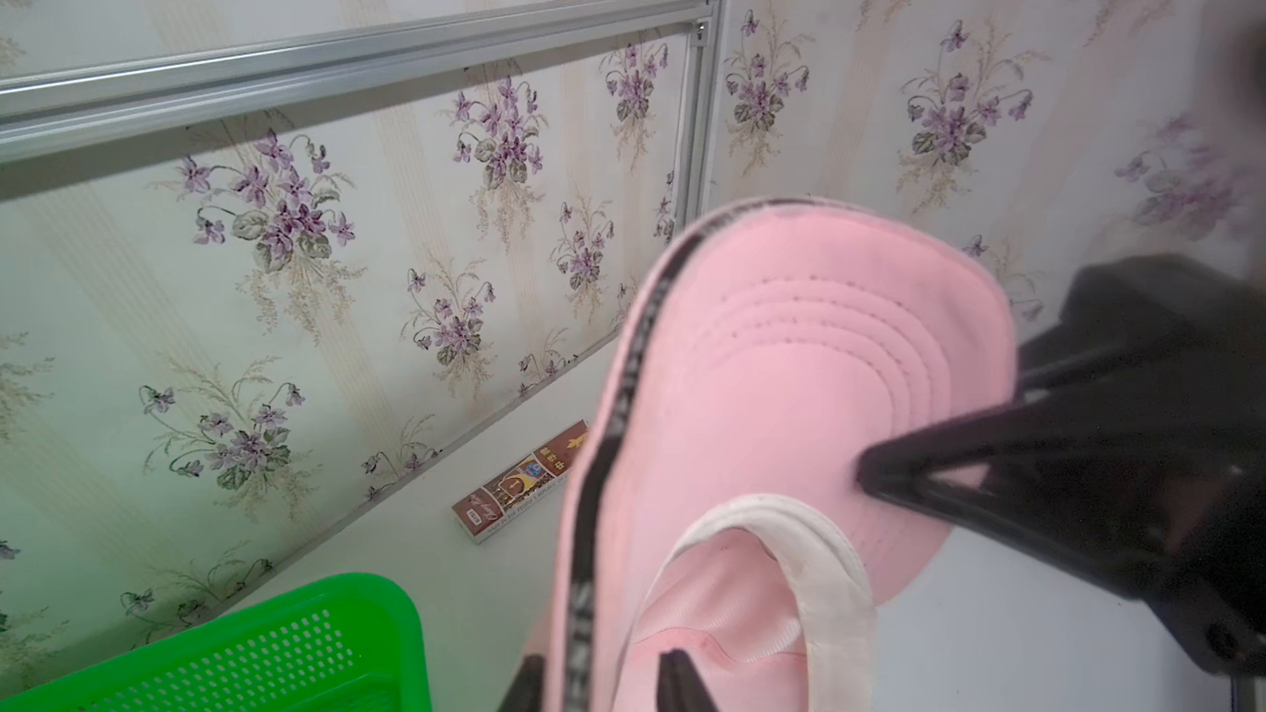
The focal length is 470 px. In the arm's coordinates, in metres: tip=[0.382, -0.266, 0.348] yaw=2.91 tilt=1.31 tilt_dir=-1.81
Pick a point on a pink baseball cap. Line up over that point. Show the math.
Pink baseball cap: pixel (817, 332)
Going straight down, the gripper lands at: (609, 672)
Offset right in the image ≈ 0.052 m
Offset up in the image ≈ 0.060 m
Image right, in the arm's axes = (cos(yaw), sin(yaw)) = (cos(2.91), sin(2.91)) = (-0.973, 0.230)
Image up, in the arm's axes = (-sin(yaw), cos(yaw)) = (-0.230, -0.973)
Move = offset right × image right + offset up × image up = 0.052 × (-0.973, 0.230) + 0.060 × (-0.230, -0.973) = (-0.064, -0.046) m
Target = tip + move = (0.382, -0.266) + (-0.064, -0.046) = (0.318, -0.312) m
Length of the move = √((-0.064)² + (-0.046)²) = 0.079 m
Already lined up (within 0.02 m)? 0.079 ≥ 0.02, so no
